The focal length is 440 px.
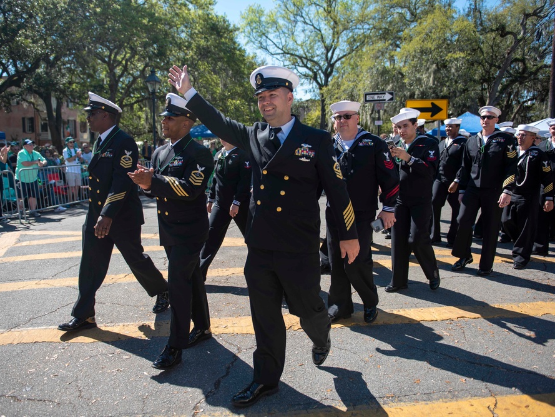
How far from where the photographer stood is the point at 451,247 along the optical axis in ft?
24.8

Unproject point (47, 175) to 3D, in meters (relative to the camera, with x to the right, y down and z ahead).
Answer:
(-5.98, -0.84, 11.31)

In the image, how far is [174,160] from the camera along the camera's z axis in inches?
142

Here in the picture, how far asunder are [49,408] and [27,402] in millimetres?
202

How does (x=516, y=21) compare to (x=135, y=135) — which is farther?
(x=135, y=135)

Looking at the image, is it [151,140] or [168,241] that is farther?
[151,140]

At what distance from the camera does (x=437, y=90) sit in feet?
70.8

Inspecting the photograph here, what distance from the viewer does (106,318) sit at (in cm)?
440

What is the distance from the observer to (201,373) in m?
3.32

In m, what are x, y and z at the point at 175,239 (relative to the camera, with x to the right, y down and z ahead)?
(-0.84, 0.25, 3.57)

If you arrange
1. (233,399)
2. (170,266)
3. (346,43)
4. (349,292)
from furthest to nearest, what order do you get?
(346,43) > (349,292) > (170,266) > (233,399)

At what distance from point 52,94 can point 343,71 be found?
19207 mm

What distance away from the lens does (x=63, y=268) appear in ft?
20.4

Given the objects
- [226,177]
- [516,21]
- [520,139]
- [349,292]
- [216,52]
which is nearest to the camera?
[349,292]

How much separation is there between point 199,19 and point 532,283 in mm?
27761

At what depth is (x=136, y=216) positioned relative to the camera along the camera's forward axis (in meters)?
4.27

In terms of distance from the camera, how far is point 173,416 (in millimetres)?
2801

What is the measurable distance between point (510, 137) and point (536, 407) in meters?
3.69

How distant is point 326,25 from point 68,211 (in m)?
30.1

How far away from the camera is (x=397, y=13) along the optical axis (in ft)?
82.5

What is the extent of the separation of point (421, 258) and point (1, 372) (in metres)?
4.23

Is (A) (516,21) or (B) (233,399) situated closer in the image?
(B) (233,399)

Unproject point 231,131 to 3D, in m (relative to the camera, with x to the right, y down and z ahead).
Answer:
(-0.32, -0.54, 3.06)
